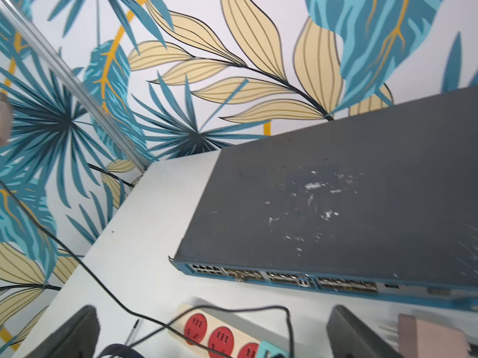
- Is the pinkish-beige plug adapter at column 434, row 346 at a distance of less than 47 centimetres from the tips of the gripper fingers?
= yep
